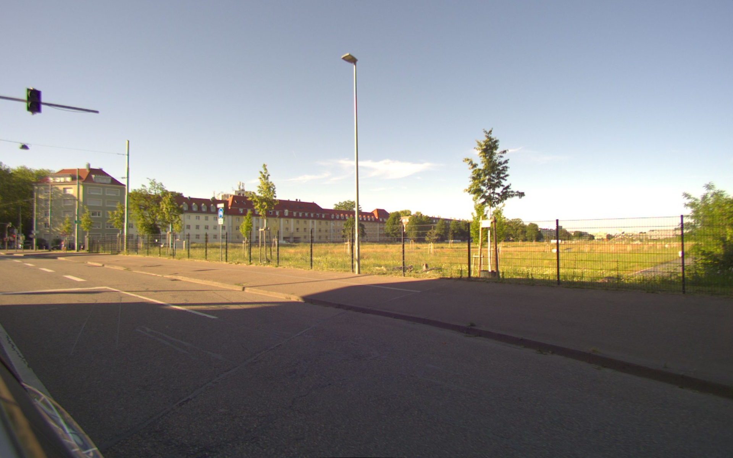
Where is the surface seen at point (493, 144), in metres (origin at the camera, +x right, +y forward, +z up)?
(4.45, 12.83, 2.74)

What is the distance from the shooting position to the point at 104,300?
971 centimetres

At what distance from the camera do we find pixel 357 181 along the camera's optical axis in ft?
47.9

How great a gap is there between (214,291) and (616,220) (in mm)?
11593

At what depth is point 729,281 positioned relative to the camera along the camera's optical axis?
10180 mm

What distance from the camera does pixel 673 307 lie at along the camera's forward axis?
742 centimetres

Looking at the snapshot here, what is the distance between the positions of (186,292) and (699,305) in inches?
504

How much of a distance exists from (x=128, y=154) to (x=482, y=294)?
118 ft

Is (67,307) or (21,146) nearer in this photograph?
(67,307)

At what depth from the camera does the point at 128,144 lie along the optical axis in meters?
34.9

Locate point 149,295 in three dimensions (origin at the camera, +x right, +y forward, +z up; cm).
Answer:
(-605, 1088, -188)

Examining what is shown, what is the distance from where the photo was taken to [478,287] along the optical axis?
10.6 m

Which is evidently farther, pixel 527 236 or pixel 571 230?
pixel 527 236

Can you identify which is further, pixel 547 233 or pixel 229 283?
pixel 229 283

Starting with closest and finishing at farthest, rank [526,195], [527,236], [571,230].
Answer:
[571,230] < [527,236] < [526,195]

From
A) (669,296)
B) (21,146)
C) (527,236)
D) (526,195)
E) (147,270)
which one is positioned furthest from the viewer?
(21,146)

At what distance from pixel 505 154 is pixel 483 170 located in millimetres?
919

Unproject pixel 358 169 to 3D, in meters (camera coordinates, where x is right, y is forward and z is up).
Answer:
(-0.09, 14.69, 2.19)

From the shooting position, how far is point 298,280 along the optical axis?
45.1 feet

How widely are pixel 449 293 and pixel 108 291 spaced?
33.7 feet

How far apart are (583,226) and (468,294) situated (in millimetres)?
3300

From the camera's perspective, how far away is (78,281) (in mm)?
14464

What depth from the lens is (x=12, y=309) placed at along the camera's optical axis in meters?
8.04
